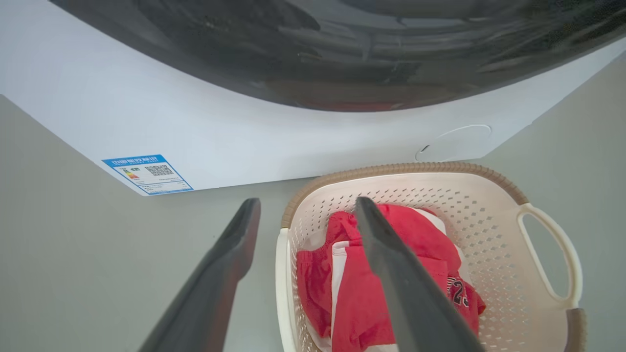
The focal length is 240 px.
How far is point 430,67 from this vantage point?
162 mm

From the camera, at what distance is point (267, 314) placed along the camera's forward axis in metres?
0.333

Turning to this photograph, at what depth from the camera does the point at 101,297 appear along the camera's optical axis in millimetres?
324

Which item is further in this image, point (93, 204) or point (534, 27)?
point (93, 204)

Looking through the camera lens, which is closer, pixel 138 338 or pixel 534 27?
pixel 534 27

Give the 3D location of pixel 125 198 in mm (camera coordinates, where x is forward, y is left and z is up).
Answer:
(390, 312, -22)

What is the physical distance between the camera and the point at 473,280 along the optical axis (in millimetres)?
332

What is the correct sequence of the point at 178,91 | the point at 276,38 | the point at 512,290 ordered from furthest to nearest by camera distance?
the point at 512,290 > the point at 178,91 > the point at 276,38

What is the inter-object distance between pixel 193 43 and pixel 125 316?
1.222 ft

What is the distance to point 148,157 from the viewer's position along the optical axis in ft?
0.890

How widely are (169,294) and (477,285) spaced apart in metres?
0.432

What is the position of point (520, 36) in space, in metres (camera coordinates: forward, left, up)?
(0.148, -0.135, 0.097)

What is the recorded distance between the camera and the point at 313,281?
12.30 inches

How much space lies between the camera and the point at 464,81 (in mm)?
173

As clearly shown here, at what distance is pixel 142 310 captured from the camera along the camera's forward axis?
0.322m

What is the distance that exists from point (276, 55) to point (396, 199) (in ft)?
0.815

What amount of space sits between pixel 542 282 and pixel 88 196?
2.122ft

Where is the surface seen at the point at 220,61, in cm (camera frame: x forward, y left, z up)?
(14.3, 5.6, 7.5)

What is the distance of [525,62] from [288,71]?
166 mm

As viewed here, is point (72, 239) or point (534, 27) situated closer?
point (534, 27)

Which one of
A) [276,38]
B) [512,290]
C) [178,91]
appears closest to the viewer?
[276,38]

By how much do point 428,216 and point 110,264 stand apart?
0.469 meters

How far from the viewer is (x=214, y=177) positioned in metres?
0.337
